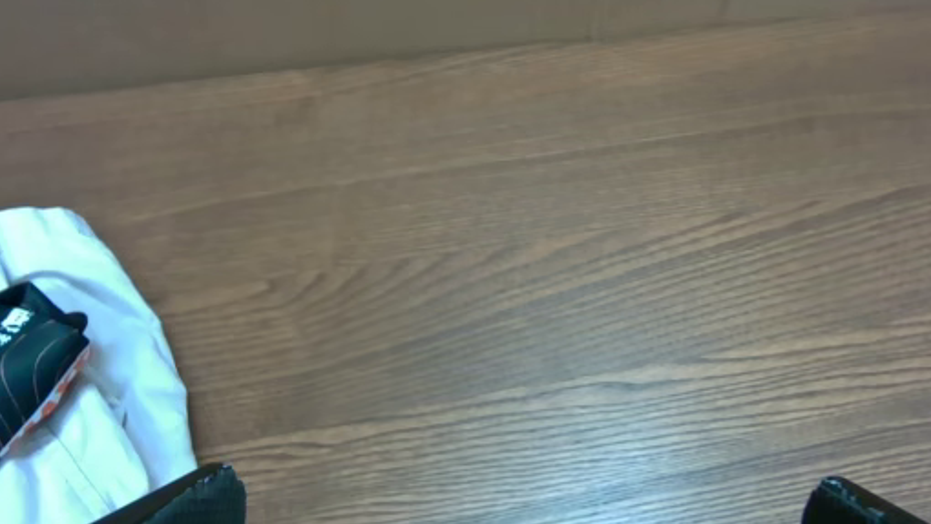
> Side offset from my fingertips to the cloth near 106,450, in centimetres? Count right as positive.
-21.6
> How far forward of the tool tip is the cloth near 106,450, along the tool axis, in centimetres?
16.4
